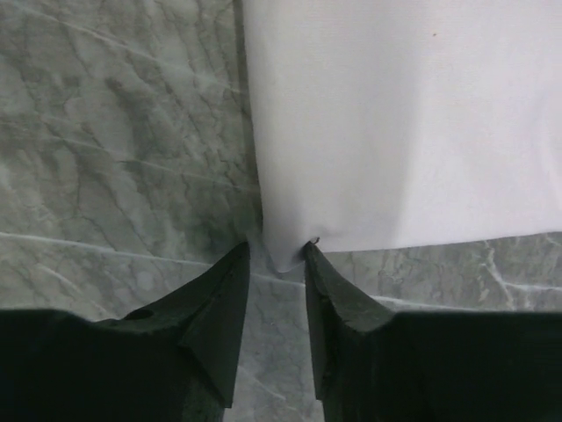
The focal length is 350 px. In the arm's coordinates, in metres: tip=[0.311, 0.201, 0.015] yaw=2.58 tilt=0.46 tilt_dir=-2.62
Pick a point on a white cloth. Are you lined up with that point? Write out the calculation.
White cloth: pixel (407, 116)
Spot straight below the gripper: (275, 250)
Offset right in the image ≈ 0.054 m
Offset up in the image ≈ 0.055 m
Image right, in the arm's axes = (cos(yaw), sin(yaw)) = (cos(2.58), sin(2.58)) = (-0.846, 0.533)
Image up, in the arm's axes = (-sin(yaw), cos(yaw)) = (-0.533, -0.846)
Move = offset right × image right + offset up × image up = 0.054 × (-0.846, 0.533) + 0.055 × (-0.533, -0.846) = (-0.075, -0.018) m
Goal = tip + move = (0.311, 0.201) + (-0.075, -0.018) = (0.236, 0.183) m
Distance to move = √((-0.075)² + (-0.018)²) = 0.077 m
Lined up (within 0.02 m)? 0.077 ≥ 0.02, so no
